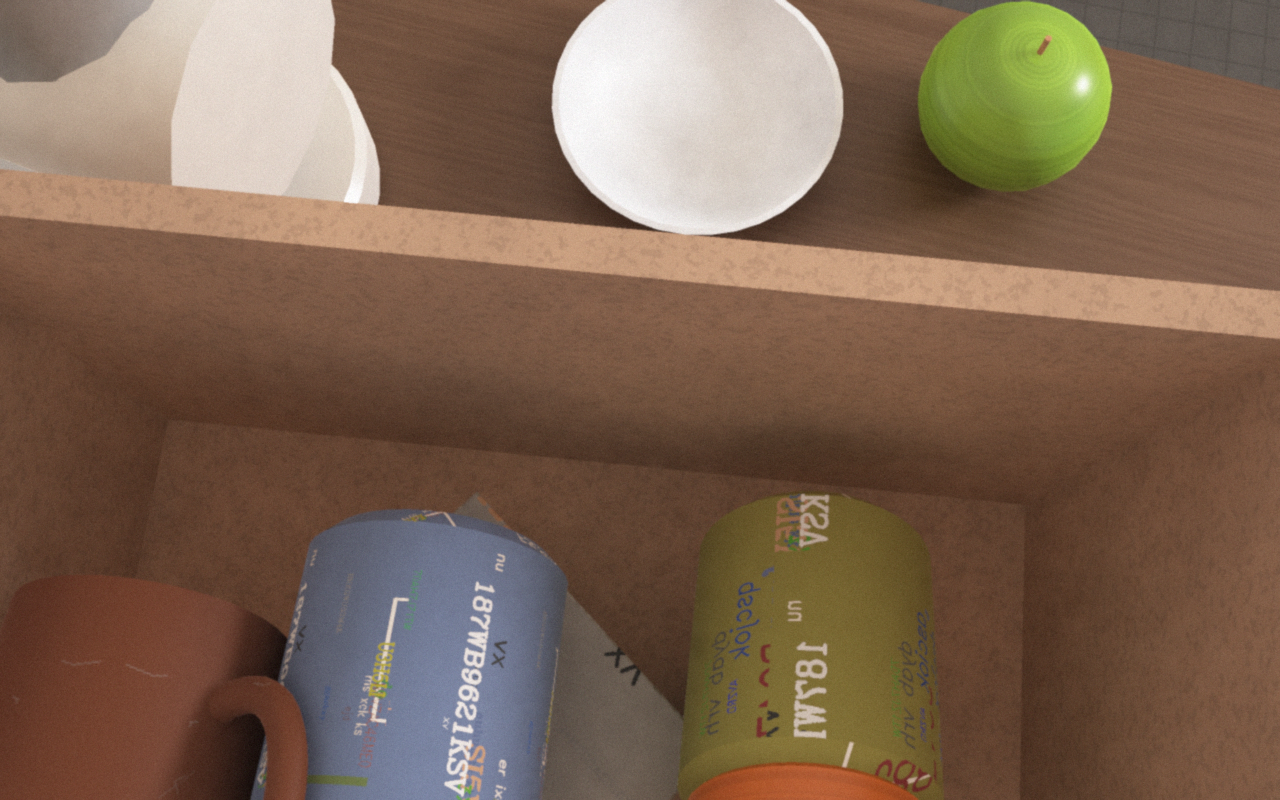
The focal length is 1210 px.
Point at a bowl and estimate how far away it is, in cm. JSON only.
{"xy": [697, 110], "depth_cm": 54.0}
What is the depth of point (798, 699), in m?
0.337
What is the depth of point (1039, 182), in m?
0.500
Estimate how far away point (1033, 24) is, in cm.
47.8
